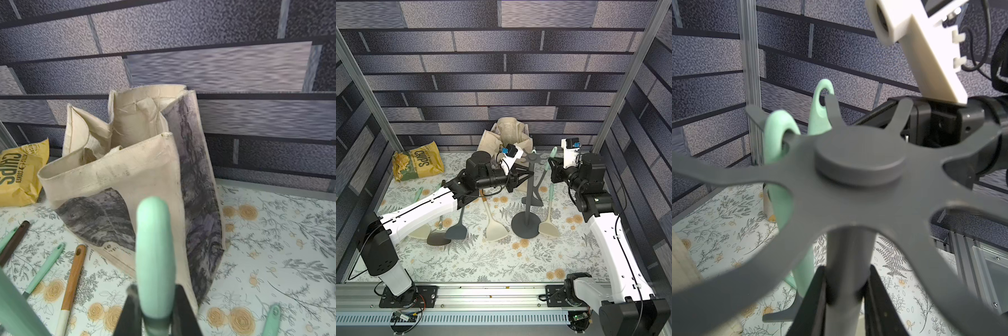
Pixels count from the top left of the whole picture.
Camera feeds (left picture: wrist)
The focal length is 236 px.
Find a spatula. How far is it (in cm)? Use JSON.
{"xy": [154, 239], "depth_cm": 6.7}
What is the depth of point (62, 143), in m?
0.79
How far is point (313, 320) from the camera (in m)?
0.37
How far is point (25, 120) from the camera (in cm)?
78.0
